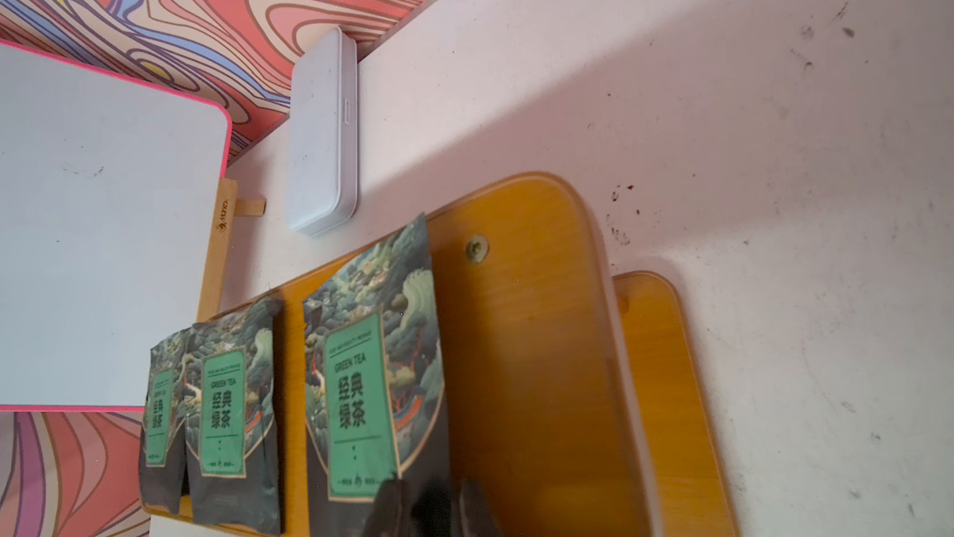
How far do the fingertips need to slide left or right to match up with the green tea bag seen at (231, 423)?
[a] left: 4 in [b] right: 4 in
[a]
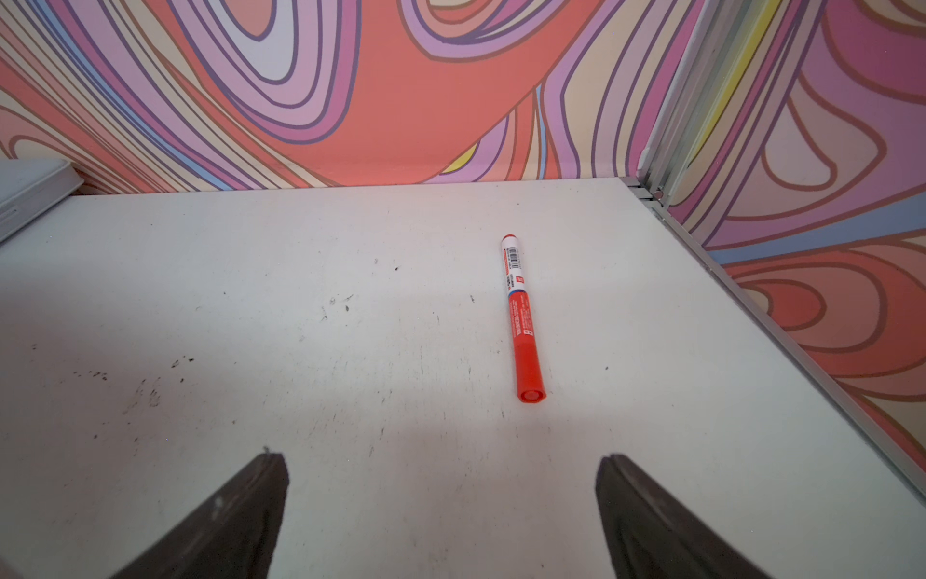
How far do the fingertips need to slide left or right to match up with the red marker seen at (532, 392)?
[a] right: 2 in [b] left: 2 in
[a]
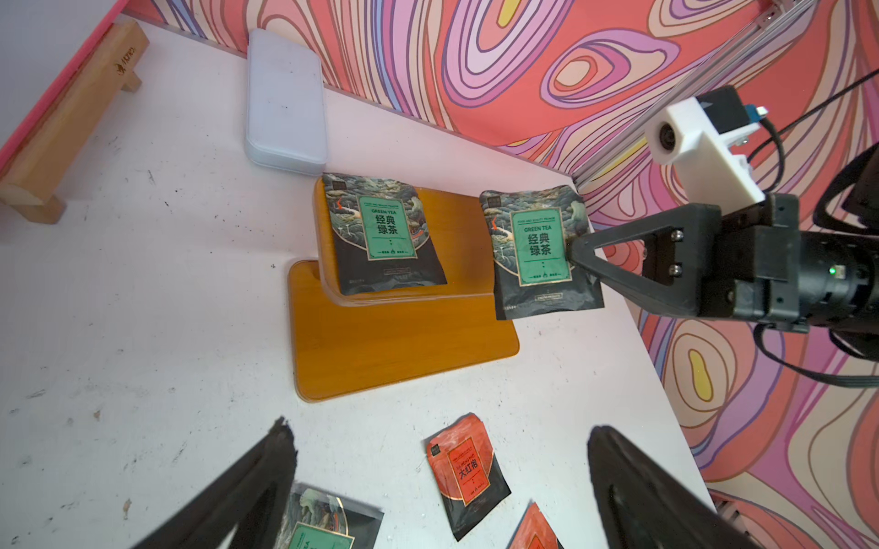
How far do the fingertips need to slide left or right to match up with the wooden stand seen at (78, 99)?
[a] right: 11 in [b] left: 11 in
[b]
